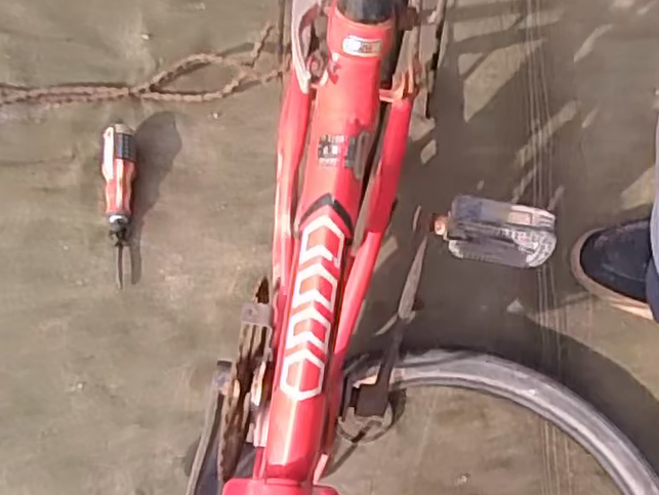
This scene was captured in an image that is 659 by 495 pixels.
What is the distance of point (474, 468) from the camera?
0.650 metres

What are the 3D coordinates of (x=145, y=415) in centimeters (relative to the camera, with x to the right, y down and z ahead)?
(-17.6, 16.2, 67.7)

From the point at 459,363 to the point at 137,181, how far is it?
399mm

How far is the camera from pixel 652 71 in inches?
33.02

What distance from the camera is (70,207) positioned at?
2.545 ft

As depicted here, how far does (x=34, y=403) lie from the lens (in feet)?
2.235

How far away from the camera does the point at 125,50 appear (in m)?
0.879

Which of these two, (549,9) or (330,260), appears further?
(549,9)

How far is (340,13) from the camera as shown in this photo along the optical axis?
0.380 m

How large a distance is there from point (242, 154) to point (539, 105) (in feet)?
1.159

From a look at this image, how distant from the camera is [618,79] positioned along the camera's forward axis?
0.833 m

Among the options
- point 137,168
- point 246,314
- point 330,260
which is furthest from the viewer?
point 137,168

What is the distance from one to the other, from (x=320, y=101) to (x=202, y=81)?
47.0 centimetres

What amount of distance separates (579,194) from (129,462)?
54.9 centimetres

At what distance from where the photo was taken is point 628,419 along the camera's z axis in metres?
0.660

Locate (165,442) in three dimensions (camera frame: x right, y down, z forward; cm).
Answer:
(-15.5, 18.5, 66.6)

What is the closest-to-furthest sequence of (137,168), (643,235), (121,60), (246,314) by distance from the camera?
(246,314)
(643,235)
(137,168)
(121,60)

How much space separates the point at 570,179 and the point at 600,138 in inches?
2.68

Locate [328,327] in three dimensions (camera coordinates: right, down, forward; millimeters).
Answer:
(0, 49, 420)

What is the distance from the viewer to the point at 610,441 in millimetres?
620

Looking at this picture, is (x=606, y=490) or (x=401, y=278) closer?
(x=606, y=490)

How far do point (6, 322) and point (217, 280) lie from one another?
0.210 metres

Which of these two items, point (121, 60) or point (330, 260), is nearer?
point (330, 260)
